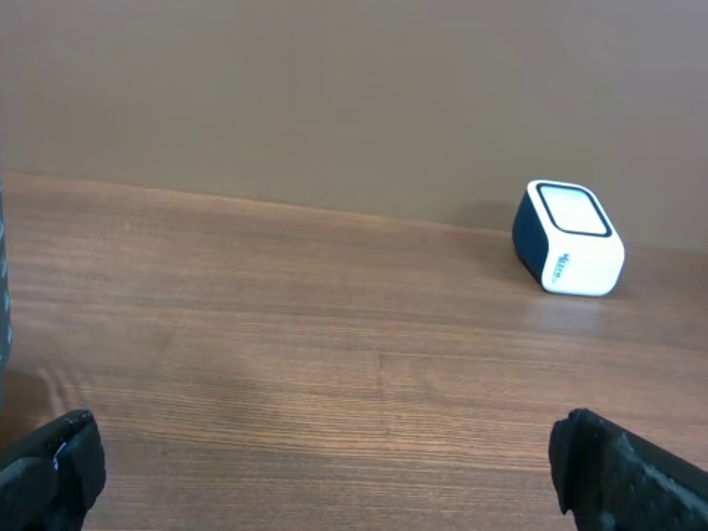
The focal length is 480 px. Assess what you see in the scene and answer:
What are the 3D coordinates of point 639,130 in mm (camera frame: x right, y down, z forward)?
(353, -167, 604)

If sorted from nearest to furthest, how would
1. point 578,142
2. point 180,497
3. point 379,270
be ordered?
point 180,497, point 379,270, point 578,142

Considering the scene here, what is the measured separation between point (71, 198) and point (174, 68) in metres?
0.19

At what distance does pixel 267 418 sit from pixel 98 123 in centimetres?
43.9

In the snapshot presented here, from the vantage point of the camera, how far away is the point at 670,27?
0.54m

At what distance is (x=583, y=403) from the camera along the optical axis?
1.250 feet

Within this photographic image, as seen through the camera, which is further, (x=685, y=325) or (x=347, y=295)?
(x=685, y=325)

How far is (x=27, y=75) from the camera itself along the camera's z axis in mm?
523

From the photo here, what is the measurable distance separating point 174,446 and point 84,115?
17.45 inches

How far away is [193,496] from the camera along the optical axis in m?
0.26

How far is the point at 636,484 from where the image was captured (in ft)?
0.25

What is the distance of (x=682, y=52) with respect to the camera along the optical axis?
0.56 m

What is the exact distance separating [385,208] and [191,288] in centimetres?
29.9

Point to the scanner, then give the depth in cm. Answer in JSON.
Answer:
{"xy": [568, 238], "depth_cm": 50.9}

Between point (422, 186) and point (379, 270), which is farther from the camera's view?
point (422, 186)

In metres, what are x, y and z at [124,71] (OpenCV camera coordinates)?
(-0.259, -0.219, 0.528)

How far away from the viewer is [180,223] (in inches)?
20.79

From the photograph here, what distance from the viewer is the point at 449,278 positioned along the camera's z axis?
521 mm
